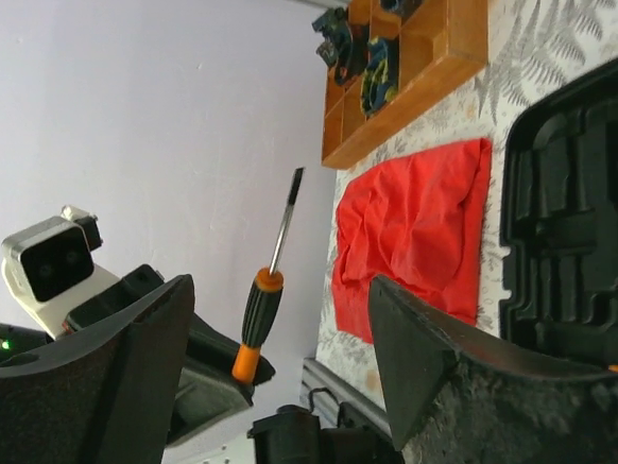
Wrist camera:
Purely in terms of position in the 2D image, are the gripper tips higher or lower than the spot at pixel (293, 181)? Lower.
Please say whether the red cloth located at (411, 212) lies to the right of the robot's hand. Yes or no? Yes.
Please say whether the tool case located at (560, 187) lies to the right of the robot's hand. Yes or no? Yes.
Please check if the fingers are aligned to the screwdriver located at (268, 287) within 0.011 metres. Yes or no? No.
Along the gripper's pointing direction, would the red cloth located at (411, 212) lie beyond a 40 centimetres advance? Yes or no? No.
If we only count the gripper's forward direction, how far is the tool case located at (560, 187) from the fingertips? Roughly 13 centimetres.
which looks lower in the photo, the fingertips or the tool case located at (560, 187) The fingertips.
